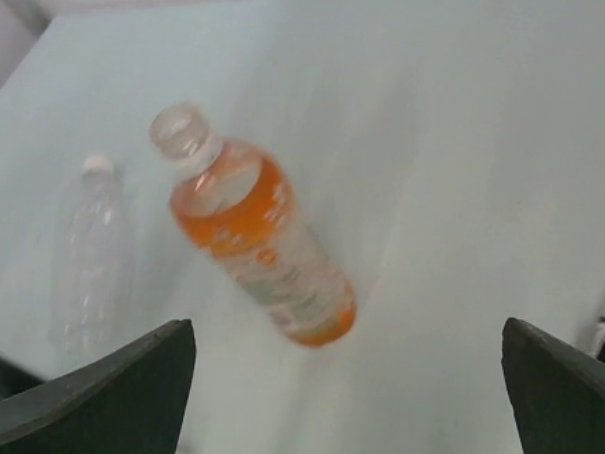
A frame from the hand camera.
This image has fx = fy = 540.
Operator: Check: point [272, 107] nearer than 79 cm to camera?
Robot: yes
Operator: Estimate depth: point [311, 224]. No need to be exact.
Robot: 49 cm
Operator: In this picture, how far from the camera is point [325, 99]? No need to be exact.
Robot: 57 cm
